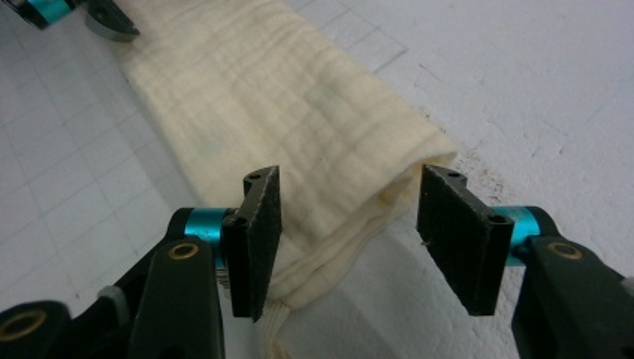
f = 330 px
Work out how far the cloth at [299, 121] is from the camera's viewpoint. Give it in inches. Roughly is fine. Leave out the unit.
4
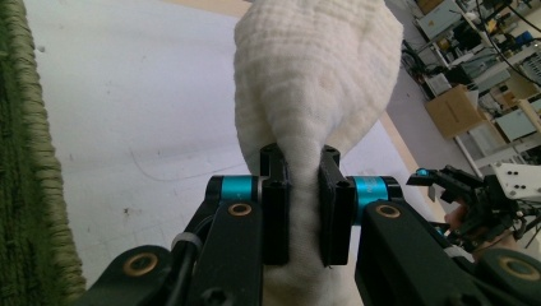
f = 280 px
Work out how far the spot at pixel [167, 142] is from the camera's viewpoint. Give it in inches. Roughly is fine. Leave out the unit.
10
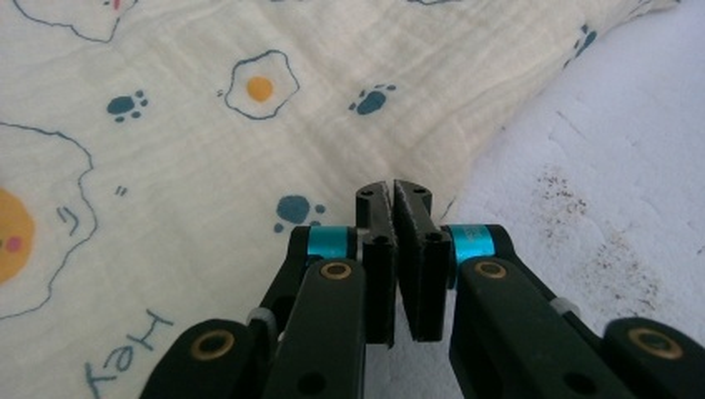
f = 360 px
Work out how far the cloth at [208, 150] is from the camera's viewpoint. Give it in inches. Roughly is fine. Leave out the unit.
5
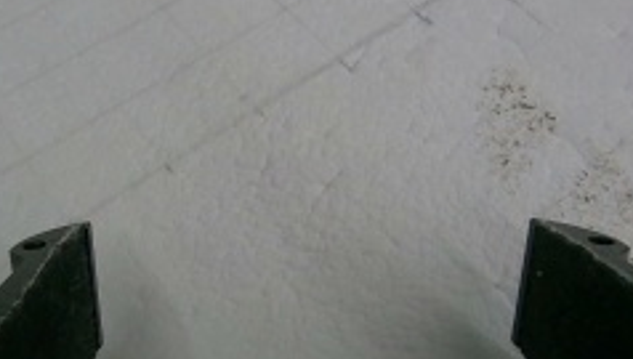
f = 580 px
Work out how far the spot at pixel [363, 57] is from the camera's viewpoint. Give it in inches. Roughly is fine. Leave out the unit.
5
